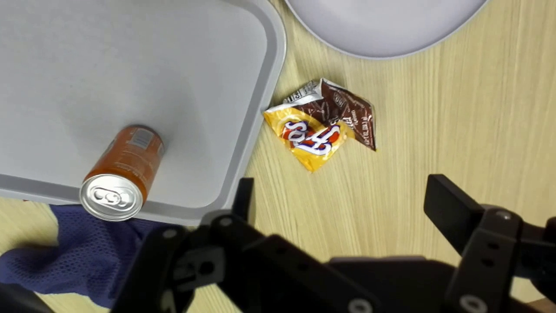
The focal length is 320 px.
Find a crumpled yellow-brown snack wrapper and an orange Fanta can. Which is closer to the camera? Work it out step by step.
Crumpled yellow-brown snack wrapper: pixel (299, 138), depth: about 36.7 cm
Orange Fanta can: pixel (124, 158), depth: about 30.3 cm
Compare the depths: 30.3 < 36.7
Closer to the camera: orange Fanta can
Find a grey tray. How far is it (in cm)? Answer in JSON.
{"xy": [195, 86], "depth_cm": 35.7}
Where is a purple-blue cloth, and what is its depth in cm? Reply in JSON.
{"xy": [87, 256], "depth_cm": 39.2}
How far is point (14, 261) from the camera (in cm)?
40.2
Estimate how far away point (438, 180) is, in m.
0.14
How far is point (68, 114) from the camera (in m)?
0.35
